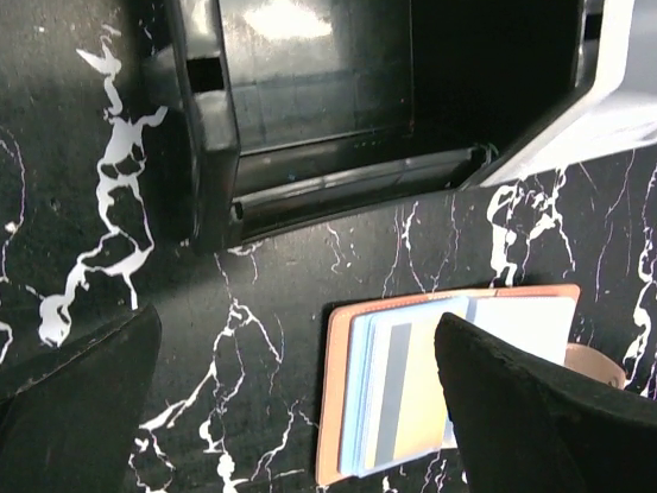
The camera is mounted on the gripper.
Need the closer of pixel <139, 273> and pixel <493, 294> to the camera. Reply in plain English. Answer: Comparing pixel <139, 273> with pixel <493, 294>, the nearer to the camera is pixel <139, 273>.
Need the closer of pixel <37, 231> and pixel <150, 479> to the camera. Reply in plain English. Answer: Comparing pixel <37, 231> with pixel <150, 479>, the nearer to the camera is pixel <37, 231>.
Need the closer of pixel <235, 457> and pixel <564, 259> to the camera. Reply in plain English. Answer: Comparing pixel <235, 457> with pixel <564, 259>, the nearer to the camera is pixel <235, 457>.
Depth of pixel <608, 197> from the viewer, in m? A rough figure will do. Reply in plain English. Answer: The distance from the camera to pixel <608, 197> is 0.29 m.
